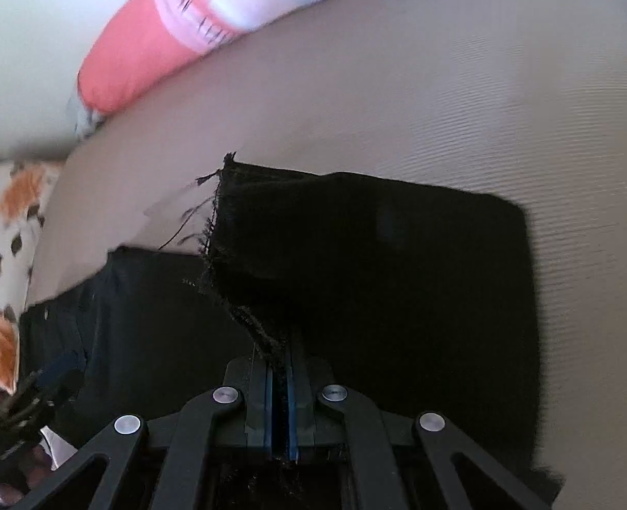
**Looking at this photo, what's the depth of the point at (306, 8)?**
311 mm

**The point at (102, 251) or the point at (346, 475): which one is nearer the camera?**
the point at (346, 475)

**How far does the camera sit from the point at (179, 182)?**
303 mm

**is the point at (499, 418) nearer to camera compared to the point at (30, 401)
Yes or no?**
yes

**What depth would a depth sensor at the camera report for the point at (234, 426)?**
69 mm

**Find the real distance, not the image one, between the point at (234, 426) and the point at (30, 401).**
295 mm

